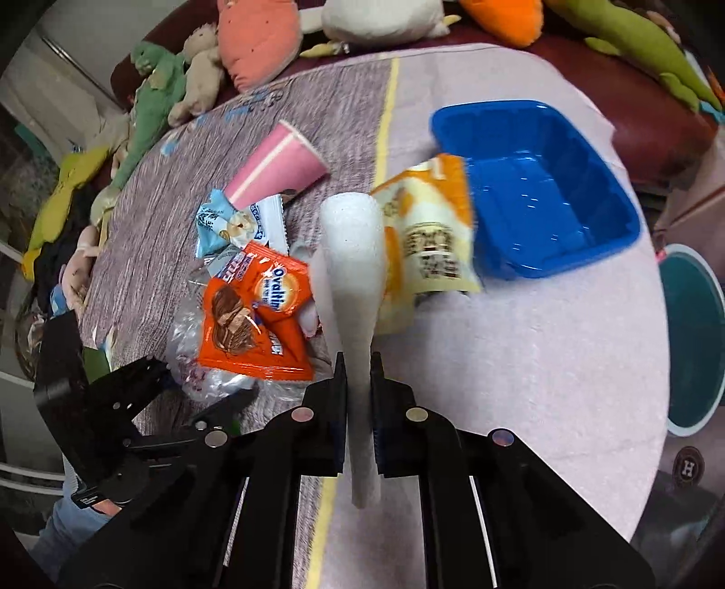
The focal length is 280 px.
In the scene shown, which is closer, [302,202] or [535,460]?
[535,460]

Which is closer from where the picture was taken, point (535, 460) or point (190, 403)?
point (535, 460)

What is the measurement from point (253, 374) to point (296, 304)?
5.4 centimetres

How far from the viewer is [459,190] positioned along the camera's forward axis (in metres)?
0.129

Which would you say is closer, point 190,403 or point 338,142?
point 190,403

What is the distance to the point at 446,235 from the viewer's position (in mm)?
119

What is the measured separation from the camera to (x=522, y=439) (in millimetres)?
136

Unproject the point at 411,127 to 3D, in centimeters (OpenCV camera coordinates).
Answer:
(5.4, -16.8, 24.4)

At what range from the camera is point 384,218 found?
144 millimetres

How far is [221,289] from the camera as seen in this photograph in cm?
16.8

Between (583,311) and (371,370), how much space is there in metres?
0.159

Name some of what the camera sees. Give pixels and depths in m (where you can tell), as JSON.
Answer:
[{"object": "orange wrapper", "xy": [254, 326], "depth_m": 0.163}, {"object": "white paper towel", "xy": [351, 281]}]

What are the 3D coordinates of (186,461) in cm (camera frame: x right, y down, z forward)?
(-4.6, 4.5, 5.3)

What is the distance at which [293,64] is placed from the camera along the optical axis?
1.783ft

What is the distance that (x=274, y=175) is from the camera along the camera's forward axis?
0.678ft

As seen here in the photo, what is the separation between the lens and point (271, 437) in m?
0.066

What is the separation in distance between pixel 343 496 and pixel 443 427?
5.57 inches

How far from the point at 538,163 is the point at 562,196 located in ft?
0.129
